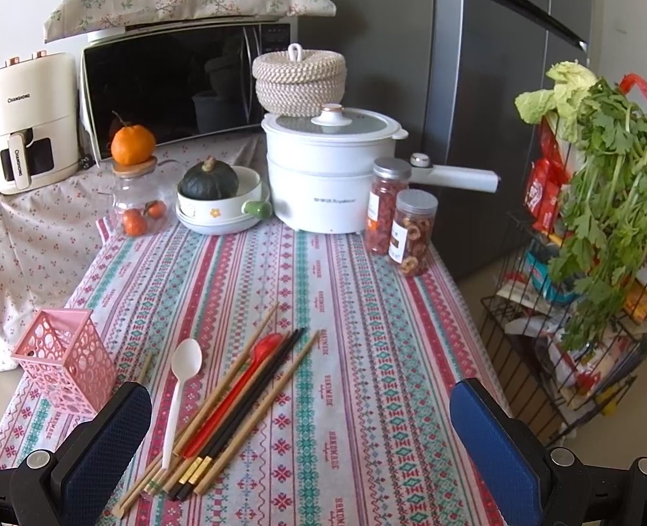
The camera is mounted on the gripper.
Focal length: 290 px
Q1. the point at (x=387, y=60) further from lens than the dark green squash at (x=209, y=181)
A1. Yes

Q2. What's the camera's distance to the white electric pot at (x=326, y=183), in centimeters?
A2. 53.9 centimeters

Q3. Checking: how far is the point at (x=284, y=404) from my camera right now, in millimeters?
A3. 343 millimeters

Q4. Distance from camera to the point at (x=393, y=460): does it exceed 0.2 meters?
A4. Yes

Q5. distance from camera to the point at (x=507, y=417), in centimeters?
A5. 8.1 centimeters

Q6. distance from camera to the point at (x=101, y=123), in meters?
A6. 0.559 meters

